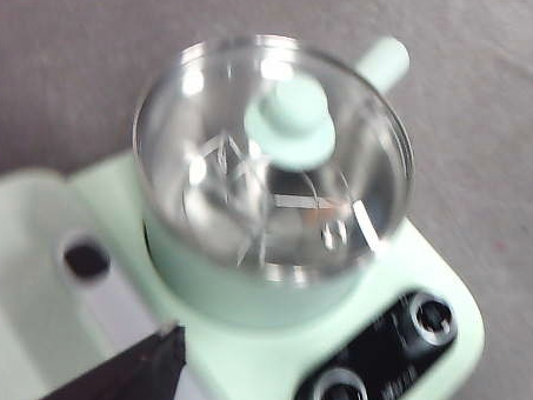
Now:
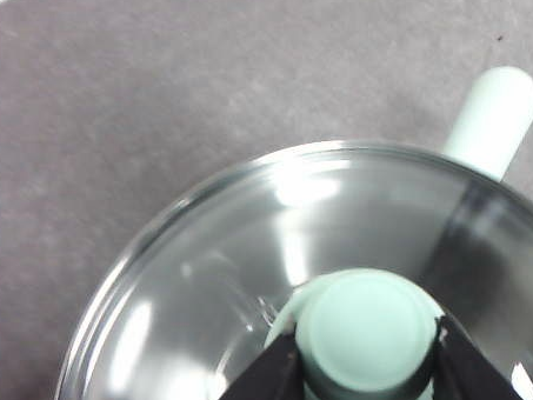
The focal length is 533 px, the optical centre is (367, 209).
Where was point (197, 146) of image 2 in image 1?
[169, 58]
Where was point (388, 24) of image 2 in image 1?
[322, 10]
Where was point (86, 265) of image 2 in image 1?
[77, 118]
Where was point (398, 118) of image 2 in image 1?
hidden
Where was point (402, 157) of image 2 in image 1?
[325, 54]
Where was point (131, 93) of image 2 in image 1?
[122, 11]
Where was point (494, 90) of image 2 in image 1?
[382, 46]
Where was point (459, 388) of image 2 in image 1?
on the gripper
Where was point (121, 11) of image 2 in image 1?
out of view
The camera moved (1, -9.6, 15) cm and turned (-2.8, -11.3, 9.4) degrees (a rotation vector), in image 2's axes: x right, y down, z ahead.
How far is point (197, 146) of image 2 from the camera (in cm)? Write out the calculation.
Match in image 1: (169, 58)
Lens distortion: small
Without the rotation = (169, 58) rotated by (2.8, 11.3, -9.4) degrees = (257, 63)
Parallax in y = 63 - 146 = -83 px
Pixels from centre = 63 - 209 = -146 px
Depth = (focal length × move down - pixels from centre × move ahead) / parallax = (533 × (-9.6) - (-146) × 15) / (-83) = (-5116.8 - (-2190)) / (-83) = -2926.8 / (-83) = 35.3 cm
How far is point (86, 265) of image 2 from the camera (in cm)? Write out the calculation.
Match in image 1: (77, 118)
Lens distortion: small
Without the rotation = (77, 118) rotated by (2.8, 11.3, -9.4) degrees = (188, 137)
Parallax in y = 137 - 265 = -128 px
Pixels from centre = 137 - 209 = -72 px
Depth = (focal length × move down - pixels from centre × move ahead) / parallax = (533 × (-9.6) - (-72) × 15) / (-128) = (-5116.8 - (-1080)) / (-128) = -4036.8 / (-128) = 31.5 cm
